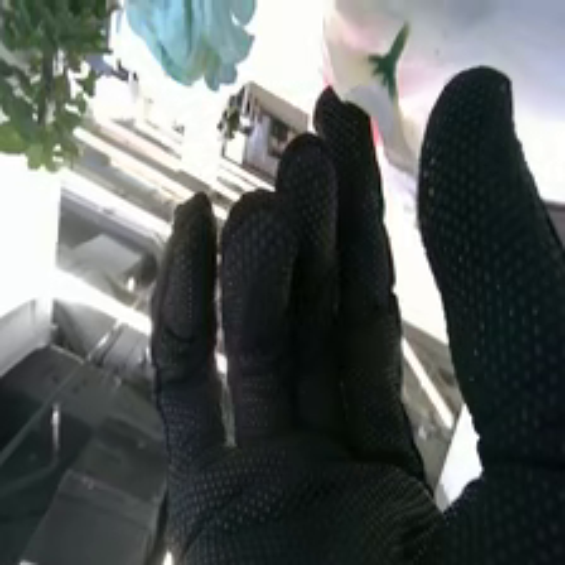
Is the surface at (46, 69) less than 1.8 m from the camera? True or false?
false
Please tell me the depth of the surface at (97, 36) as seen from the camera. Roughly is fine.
about 2.4 m
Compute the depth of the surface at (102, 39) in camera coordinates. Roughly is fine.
about 2.4 m
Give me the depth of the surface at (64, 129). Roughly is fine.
about 2.5 m
